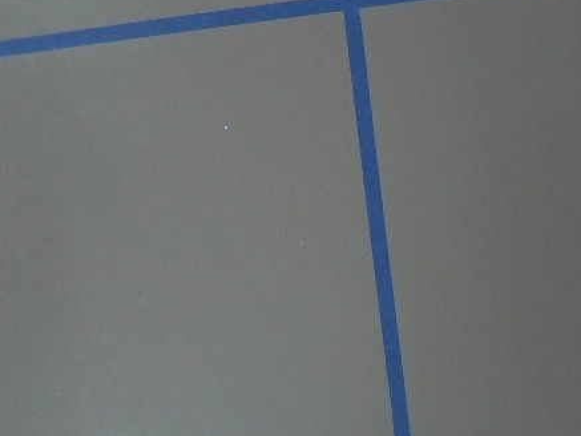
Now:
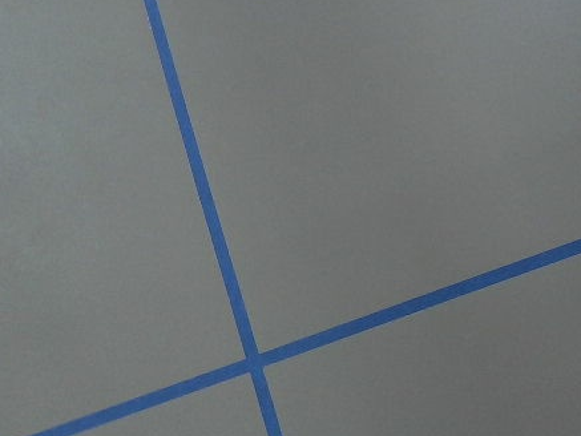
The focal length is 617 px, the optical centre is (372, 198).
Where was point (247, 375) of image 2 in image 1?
[340, 13]
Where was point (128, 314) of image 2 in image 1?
out of view
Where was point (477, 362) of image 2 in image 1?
out of view
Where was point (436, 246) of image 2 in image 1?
out of view
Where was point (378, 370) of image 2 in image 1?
[495, 39]
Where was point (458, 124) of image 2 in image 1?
out of view
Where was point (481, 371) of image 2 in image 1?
out of view
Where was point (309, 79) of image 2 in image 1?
out of view
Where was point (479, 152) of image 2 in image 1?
out of view
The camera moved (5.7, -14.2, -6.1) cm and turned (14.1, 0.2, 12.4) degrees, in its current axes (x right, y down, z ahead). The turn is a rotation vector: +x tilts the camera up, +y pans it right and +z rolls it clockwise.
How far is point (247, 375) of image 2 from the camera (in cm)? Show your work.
Same point in image 1: (340, 13)
Lens distortion: small
Without the rotation = (340, 13) rotated by (-14.1, -0.2, -12.4) degrees = (318, 180)
Parallax in y = 180 - 375 = -195 px
Pixels from centre = 180 - 198 = -18 px
Depth = (focal length * move down - pixels from centre * move ahead) / parallax = (617 * (-14.2) - (-18) * (-6.1)) / (-195) = (-8761.4 - 109.8) / (-195) = -8871.2 / (-195) = 45.5 cm
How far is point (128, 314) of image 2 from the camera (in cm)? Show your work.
Same point in image 1: out of view, so can't triangulate
Depth by eye: about 47.0 cm
